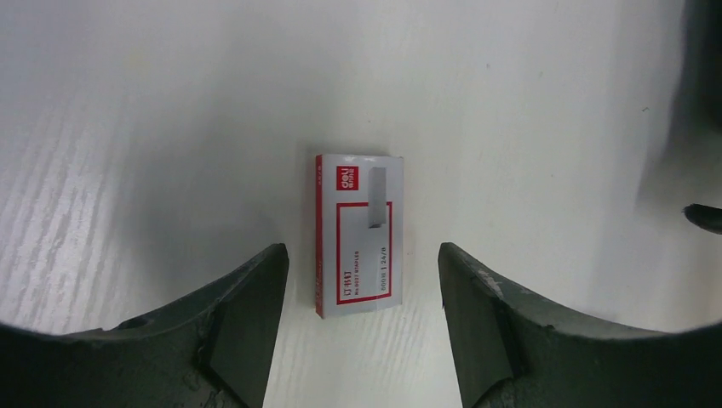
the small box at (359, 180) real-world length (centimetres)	7
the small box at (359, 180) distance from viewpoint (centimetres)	15
